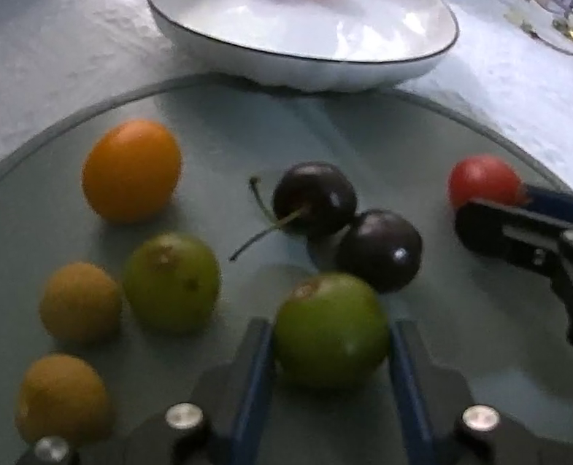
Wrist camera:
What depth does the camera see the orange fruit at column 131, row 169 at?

That's 133 millimetres.

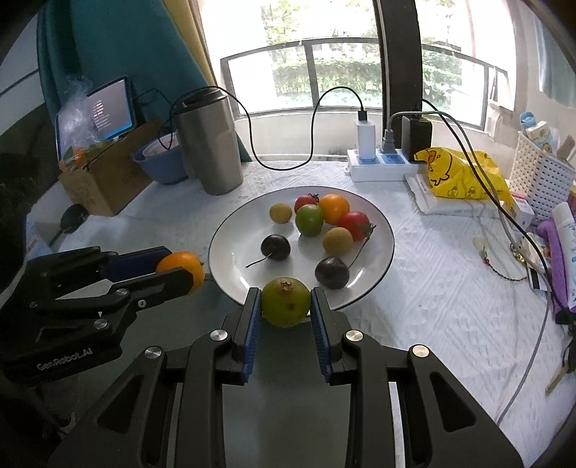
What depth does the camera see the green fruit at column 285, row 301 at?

That's 110 millimetres.

